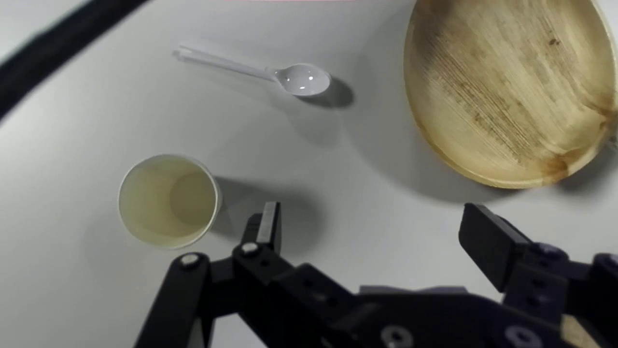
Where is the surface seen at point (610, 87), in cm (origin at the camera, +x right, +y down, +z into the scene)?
(33.2, -9.3, 35.8)

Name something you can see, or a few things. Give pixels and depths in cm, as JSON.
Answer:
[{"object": "white spoon", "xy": [299, 79], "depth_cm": 34.9}, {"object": "white cup", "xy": [169, 200], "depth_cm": 34.9}]

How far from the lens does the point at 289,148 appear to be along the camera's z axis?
365mm

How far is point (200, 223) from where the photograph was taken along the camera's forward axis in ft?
1.15

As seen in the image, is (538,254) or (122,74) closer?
(538,254)

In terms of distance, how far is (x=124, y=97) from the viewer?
0.35 m

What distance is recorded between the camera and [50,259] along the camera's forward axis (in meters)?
0.34

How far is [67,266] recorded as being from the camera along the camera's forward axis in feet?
1.13

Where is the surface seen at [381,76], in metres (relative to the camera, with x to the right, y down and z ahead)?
(0.087, -0.110, 0.375)

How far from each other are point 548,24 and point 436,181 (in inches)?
8.25

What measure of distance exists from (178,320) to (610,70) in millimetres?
477

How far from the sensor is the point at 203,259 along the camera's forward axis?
0.360ft

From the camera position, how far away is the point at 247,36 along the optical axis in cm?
36.7

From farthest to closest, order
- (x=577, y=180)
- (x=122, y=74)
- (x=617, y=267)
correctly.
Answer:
(x=577, y=180), (x=122, y=74), (x=617, y=267)

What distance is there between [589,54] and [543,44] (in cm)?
5.0

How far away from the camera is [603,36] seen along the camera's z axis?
0.35 metres

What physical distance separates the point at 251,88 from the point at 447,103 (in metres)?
0.21

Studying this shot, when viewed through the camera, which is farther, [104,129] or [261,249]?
[104,129]
